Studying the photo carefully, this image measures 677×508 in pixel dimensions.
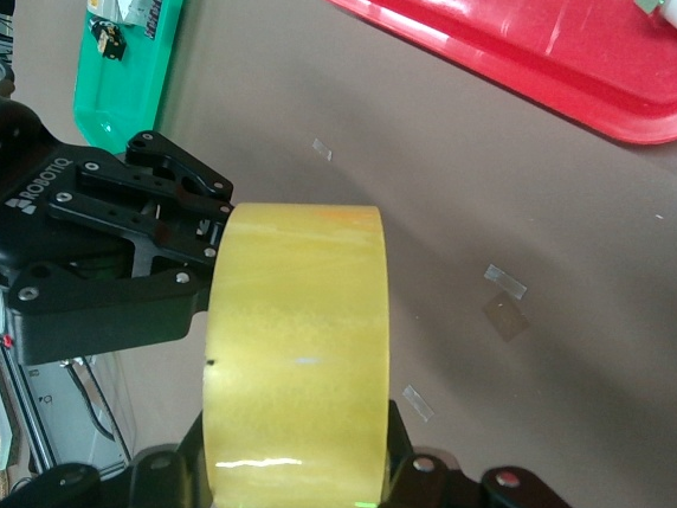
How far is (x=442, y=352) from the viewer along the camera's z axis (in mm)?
361

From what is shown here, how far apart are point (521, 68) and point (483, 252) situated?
0.407 feet

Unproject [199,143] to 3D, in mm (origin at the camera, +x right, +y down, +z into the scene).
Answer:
(-177, -140, 581)

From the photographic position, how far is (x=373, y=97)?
38.7 cm

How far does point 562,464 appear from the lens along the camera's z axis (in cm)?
30.3

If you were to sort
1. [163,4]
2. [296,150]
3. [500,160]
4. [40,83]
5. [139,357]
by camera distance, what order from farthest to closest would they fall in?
1. [40,83]
2. [139,357]
3. [163,4]
4. [296,150]
5. [500,160]

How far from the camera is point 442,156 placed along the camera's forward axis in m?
0.347

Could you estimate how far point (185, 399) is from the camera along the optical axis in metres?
0.661

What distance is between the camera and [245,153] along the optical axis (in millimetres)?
516

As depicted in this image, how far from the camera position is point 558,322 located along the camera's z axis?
0.299 m

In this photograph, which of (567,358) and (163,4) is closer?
(567,358)

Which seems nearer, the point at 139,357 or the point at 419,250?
the point at 419,250

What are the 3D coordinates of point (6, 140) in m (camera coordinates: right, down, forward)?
(-0.116, -0.040, 0.158)

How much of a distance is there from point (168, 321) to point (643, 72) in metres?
0.274

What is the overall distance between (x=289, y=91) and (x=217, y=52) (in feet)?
0.475

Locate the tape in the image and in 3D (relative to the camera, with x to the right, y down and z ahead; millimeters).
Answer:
(297, 351), at (-11, 25, 118)

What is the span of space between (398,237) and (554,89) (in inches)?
6.34

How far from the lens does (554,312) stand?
0.300 metres
